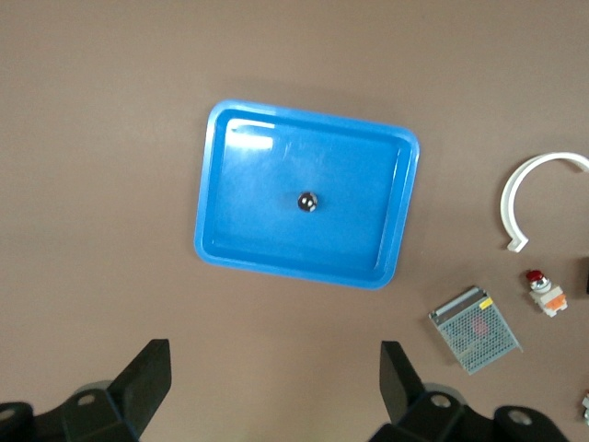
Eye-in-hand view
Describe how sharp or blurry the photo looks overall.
Fairly sharp, slightly soft
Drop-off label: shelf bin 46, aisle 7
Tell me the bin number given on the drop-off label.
Bin 46
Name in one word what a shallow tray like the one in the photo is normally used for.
Holding
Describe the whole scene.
A blue rectangular tray with a small shiny ball in it sits on a plain tan surface. To the right are a white curved piece, a grey mesh-patterned box with a yellow mark, and a small toy-like figure with a red top. Two black gripper fingers show along the bottom edge.
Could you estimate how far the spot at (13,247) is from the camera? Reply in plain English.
614 mm.
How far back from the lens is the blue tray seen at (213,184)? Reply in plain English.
I'd say 583 mm.
